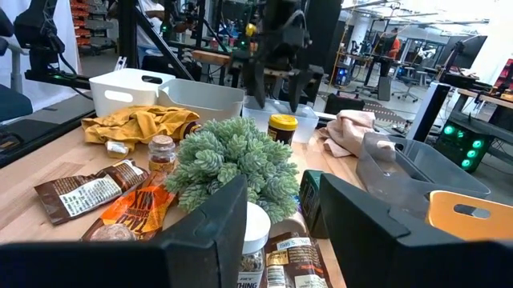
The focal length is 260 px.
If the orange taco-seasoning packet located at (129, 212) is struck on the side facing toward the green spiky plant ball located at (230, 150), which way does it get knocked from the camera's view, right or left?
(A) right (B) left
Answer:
B
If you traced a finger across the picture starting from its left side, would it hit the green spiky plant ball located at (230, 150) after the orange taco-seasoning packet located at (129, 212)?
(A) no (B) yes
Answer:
B
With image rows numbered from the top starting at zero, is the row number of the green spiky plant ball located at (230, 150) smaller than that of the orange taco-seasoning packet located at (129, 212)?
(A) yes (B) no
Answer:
A
